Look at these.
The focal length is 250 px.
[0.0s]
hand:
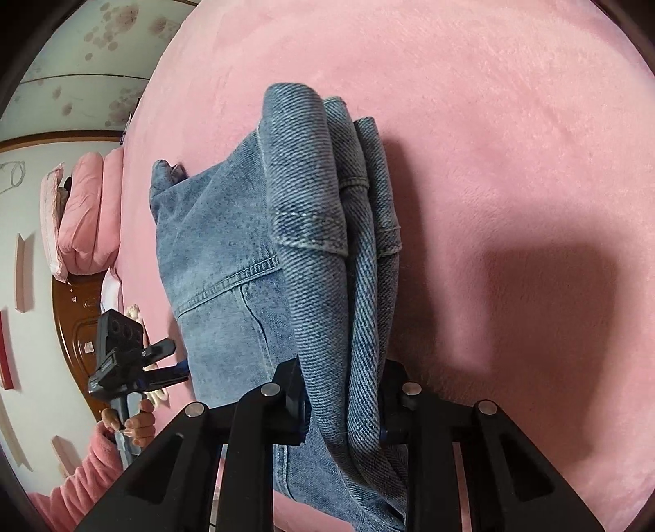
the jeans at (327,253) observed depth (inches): 2.4
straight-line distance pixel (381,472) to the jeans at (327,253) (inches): 2.9
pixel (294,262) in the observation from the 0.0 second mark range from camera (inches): 2.4
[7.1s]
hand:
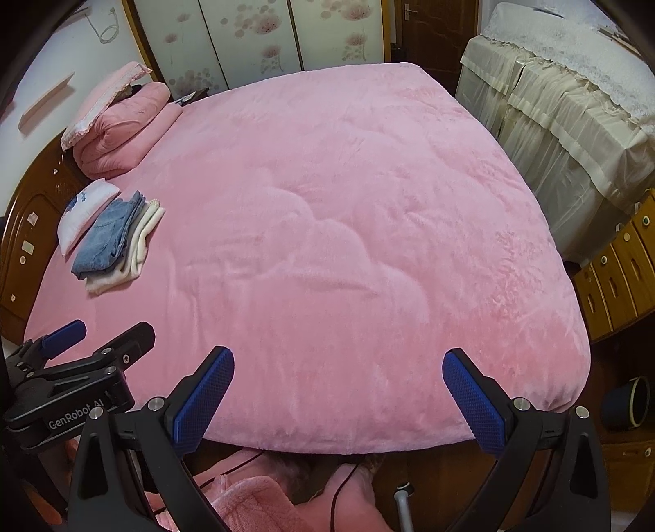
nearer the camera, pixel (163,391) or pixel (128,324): pixel (163,391)
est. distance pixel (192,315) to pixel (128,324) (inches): 7.8
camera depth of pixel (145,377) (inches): 14.7
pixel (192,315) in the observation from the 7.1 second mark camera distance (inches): 16.9
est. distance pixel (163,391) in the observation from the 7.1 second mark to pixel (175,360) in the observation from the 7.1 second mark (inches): 2.8
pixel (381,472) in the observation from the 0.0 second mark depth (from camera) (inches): 2.6
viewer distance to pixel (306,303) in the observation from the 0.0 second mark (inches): 2.5
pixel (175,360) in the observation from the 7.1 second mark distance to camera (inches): 15.3
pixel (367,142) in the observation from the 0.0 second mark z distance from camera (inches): 2.9
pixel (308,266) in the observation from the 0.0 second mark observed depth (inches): 2.4
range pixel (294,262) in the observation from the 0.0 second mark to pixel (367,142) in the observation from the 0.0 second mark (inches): 1.9
